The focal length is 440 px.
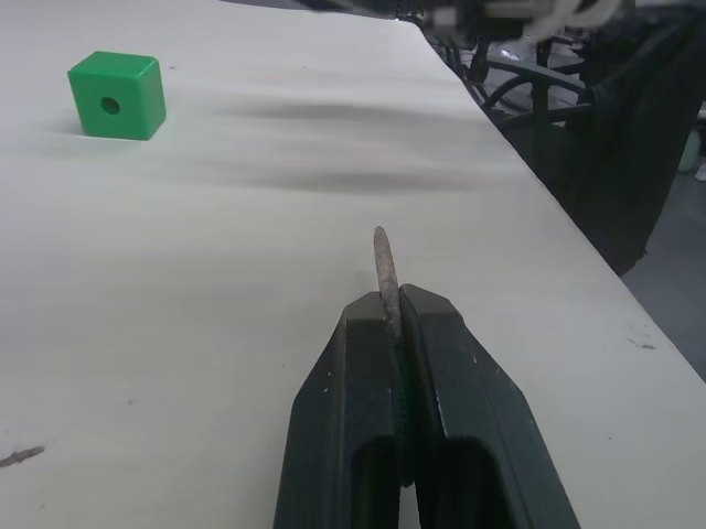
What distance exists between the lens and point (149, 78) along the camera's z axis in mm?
193

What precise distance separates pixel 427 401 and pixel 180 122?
8.28 inches

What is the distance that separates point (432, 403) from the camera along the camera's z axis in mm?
62

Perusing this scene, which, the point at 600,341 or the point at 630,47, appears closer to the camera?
the point at 600,341

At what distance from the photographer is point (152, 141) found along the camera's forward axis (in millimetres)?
203

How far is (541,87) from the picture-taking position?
0.783 m

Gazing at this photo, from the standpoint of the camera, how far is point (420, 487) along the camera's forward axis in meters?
0.065

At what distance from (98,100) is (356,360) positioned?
183 mm

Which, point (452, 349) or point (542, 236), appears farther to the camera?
point (542, 236)

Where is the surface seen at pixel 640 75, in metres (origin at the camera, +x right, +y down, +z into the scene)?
(0.507, -0.331, 0.755)

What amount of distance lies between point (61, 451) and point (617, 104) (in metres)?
0.922

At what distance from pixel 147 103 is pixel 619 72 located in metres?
0.851

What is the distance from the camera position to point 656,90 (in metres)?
0.755

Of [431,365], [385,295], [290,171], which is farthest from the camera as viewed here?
[290,171]

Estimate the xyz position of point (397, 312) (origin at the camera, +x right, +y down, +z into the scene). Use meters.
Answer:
(0.009, 0.010, 0.089)

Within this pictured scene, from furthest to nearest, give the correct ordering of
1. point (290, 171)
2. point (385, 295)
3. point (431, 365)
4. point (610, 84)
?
point (610, 84) > point (290, 171) > point (385, 295) > point (431, 365)

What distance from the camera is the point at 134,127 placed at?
0.643 feet

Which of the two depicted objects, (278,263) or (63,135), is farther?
(63,135)

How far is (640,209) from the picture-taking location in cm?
81.3

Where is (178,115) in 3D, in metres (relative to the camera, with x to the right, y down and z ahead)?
(-0.093, -0.079, 0.230)

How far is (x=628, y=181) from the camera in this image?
80.1 centimetres

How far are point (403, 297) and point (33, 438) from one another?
8.4 cm
